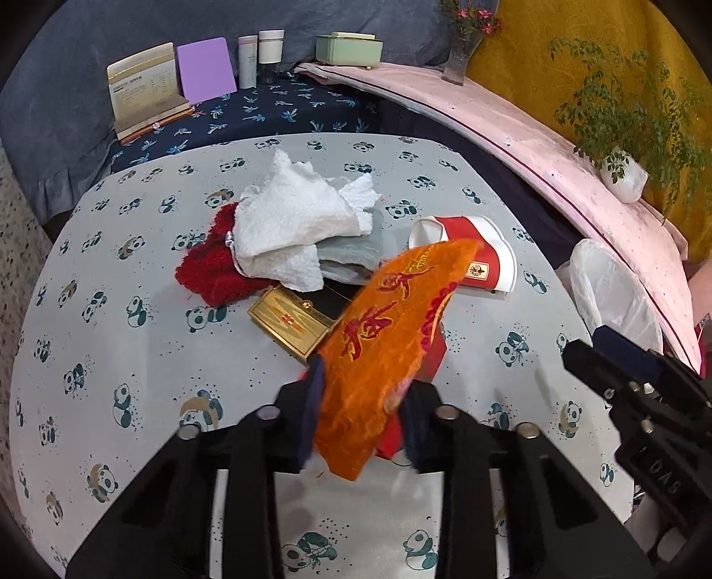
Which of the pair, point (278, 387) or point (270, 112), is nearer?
point (278, 387)

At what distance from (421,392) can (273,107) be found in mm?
692

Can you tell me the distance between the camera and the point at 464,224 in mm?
243

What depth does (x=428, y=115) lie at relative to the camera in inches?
19.29

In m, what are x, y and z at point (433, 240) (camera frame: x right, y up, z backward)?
(0.061, 0.039, -0.210)

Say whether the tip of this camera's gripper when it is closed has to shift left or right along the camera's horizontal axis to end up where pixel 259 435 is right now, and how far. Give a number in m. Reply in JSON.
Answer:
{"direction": "left", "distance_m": 0.028}

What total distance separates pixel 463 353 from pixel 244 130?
56.7 cm

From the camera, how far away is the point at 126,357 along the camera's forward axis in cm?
15.5

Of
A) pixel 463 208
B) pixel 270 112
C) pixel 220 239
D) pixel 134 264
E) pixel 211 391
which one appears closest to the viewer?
pixel 211 391

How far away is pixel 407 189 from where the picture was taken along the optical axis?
12.30 inches

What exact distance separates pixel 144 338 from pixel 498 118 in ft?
2.827

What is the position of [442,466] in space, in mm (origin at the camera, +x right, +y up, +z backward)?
(25, -53, -66)

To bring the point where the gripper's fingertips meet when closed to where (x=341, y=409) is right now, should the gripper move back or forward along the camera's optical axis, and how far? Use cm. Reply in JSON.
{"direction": "back", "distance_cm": 3.1}

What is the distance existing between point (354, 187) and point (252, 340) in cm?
15.9

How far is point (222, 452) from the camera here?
6.4cm

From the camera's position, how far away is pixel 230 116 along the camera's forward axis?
1.612ft

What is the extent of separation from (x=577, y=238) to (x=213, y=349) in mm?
644

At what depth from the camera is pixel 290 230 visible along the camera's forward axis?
172 millimetres

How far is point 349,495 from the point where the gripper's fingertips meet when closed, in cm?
9.1

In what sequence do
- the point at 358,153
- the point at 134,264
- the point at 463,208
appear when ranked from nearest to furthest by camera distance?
the point at 134,264, the point at 463,208, the point at 358,153

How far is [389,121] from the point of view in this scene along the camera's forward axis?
2.331 feet

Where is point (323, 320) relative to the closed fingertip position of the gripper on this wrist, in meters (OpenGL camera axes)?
(-0.022, 0.014, -0.053)

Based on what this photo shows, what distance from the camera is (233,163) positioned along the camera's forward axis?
31.6 centimetres

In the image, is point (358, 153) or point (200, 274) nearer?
point (200, 274)

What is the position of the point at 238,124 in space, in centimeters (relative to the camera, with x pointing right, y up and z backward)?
(-25.1, 35.0, -46.6)

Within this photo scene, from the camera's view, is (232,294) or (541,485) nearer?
(541,485)

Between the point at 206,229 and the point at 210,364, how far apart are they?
0.466 ft
